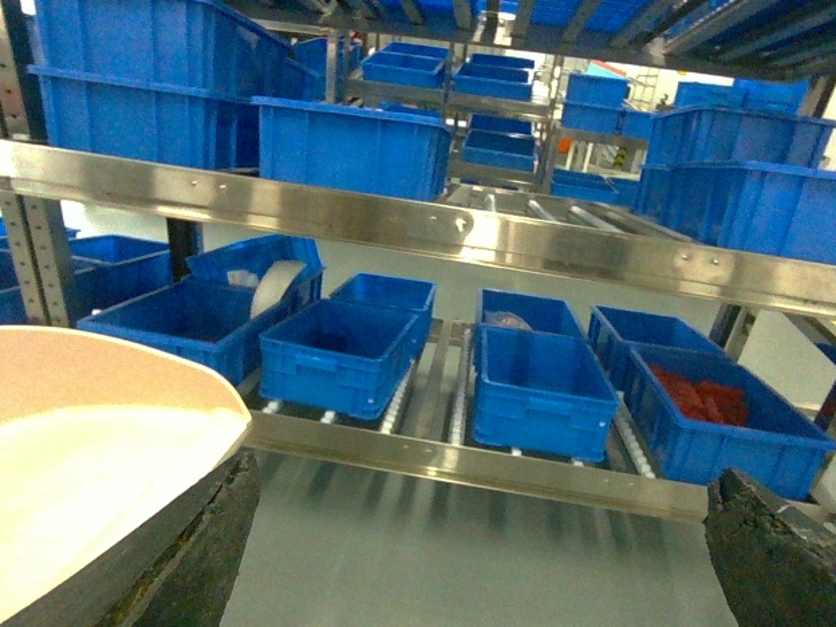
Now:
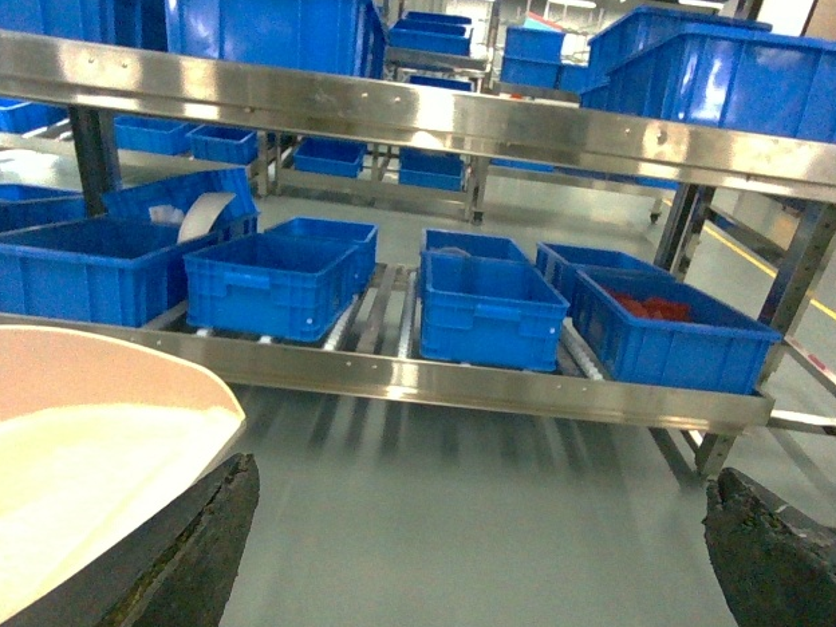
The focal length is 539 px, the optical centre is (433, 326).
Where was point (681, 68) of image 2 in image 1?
[741, 196]
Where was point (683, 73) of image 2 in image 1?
[743, 200]
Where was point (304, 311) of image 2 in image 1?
[366, 392]
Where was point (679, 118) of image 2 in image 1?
[738, 243]
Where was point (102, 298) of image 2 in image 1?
hidden
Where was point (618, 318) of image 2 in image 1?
[667, 413]
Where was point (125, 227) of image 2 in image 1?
[206, 293]
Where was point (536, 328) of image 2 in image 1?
[586, 422]
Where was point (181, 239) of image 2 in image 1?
[256, 308]
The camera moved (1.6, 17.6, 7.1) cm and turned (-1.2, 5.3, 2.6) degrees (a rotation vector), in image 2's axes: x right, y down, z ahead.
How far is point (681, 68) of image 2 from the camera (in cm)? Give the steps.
Match in image 1: (741, 196)
Lens distortion: small
Without the rotation = (741, 196) rotated by (1.2, -5.3, -2.6) degrees = (673, 178)
Shift in y = 178 - 68 = 110 px
Pixels from centre = 178 - 326 = -148 px
Depth = (focal length · move down - pixels from centre · move ahead) / shift = (539 · 17.6 - (-148) · 7.1) / 110 = (9486.4 - (-1050.8)) / 110 = 10537.2 / 110 = 95.8 cm
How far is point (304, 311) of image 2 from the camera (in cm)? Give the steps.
Match in image 1: (366, 392)
Lens distortion: small
Without the rotation = (366, 392) rotated by (1.2, -5.3, -2.6) degrees = (318, 386)
Shift in y = 386 - 311 = 75 px
Pixels from centre = 386 - 326 = 60 px
Depth = (focal length · move down - pixels from centre · move ahead) / shift = (539 · 17.6 - 60 · 7.1) / 75 = (9486.4 - 426) / 75 = 9060.4 / 75 = 120.8 cm
